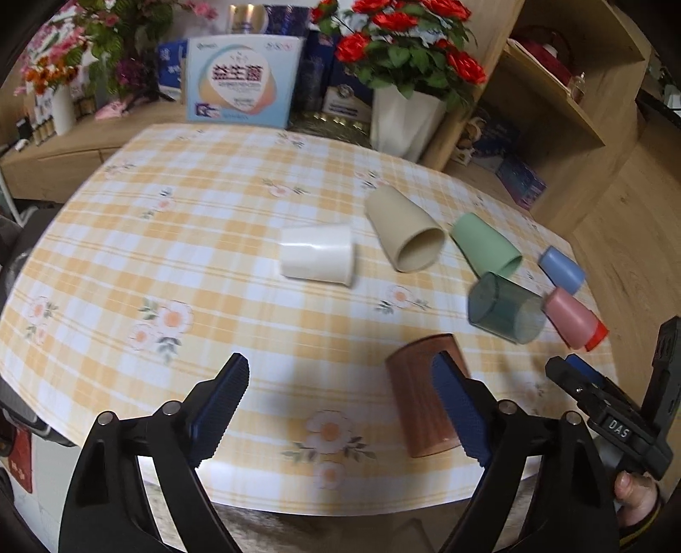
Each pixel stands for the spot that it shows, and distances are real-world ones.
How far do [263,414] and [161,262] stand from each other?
0.192 meters

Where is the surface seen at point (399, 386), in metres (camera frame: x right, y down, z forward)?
(0.049, 0.084, 0.196)

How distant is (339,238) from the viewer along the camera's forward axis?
23.5 centimetres

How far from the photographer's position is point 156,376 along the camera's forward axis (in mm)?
175

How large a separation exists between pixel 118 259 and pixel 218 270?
13.3 cm

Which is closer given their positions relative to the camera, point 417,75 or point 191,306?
point 191,306

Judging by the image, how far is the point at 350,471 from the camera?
0.570 ft

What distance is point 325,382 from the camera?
21.6cm

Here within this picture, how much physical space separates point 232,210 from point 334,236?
0.159 metres

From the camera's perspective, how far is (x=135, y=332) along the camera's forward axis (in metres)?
0.190

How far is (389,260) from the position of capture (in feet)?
1.055

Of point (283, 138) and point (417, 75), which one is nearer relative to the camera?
point (417, 75)

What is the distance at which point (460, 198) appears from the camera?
1.606ft

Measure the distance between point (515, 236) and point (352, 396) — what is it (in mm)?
504

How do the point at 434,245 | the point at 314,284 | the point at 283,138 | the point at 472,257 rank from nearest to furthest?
the point at 314,284, the point at 434,245, the point at 472,257, the point at 283,138

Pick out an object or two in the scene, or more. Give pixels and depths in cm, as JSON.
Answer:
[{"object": "dark teal cup", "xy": [505, 309], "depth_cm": 25.0}, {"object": "blue cup", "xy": [562, 264], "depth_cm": 38.7}, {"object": "white cup", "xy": [317, 253], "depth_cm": 23.5}, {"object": "green cup", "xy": [485, 245], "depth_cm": 31.8}, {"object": "beige cup", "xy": [404, 230], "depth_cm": 27.2}, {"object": "printed box", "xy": [243, 81], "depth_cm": 43.6}]

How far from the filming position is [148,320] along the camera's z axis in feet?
0.656

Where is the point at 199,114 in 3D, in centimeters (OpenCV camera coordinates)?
(-35.1, -42.6, 49.2)
